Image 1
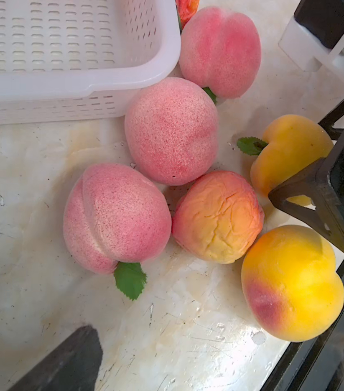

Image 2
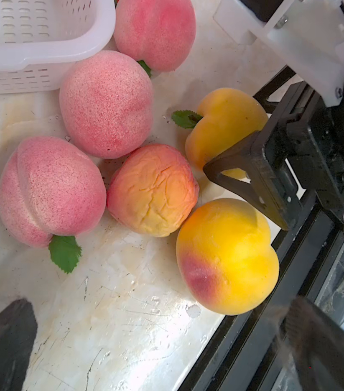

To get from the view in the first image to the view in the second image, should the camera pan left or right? right
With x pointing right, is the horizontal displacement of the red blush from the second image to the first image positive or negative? positive
